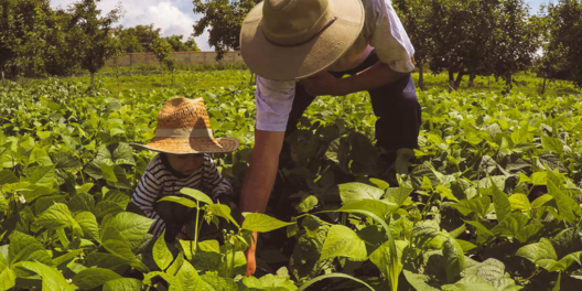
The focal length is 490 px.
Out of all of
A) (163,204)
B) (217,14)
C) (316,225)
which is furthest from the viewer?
(217,14)

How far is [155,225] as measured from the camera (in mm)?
2410

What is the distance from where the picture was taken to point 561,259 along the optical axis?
144cm

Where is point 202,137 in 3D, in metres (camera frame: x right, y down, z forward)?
(-0.47, -0.04, 2.57)

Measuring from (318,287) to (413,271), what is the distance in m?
0.71

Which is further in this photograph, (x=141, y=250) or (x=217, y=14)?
(x=217, y=14)

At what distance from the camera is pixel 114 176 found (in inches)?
83.3

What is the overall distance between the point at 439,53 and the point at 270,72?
24575 mm

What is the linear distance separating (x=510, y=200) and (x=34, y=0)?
119 ft

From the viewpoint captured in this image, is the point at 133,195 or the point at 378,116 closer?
the point at 133,195

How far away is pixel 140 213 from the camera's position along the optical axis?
6.59 feet

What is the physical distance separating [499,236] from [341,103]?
10.6 ft

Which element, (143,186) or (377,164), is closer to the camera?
(143,186)

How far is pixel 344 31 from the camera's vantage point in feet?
7.16

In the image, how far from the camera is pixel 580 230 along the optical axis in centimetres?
156

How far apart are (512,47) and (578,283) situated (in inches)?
1014

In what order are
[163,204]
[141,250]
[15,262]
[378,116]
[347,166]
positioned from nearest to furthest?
[15,262], [141,250], [163,204], [347,166], [378,116]

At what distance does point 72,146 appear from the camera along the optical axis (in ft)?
8.20

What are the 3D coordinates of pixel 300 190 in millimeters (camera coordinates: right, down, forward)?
(48, 248, 2792)

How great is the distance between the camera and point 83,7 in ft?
97.6

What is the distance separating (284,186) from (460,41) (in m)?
24.1

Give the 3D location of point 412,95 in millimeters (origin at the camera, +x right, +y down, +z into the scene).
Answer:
(730, -306, 3061)

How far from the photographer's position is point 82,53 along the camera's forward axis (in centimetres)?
2886
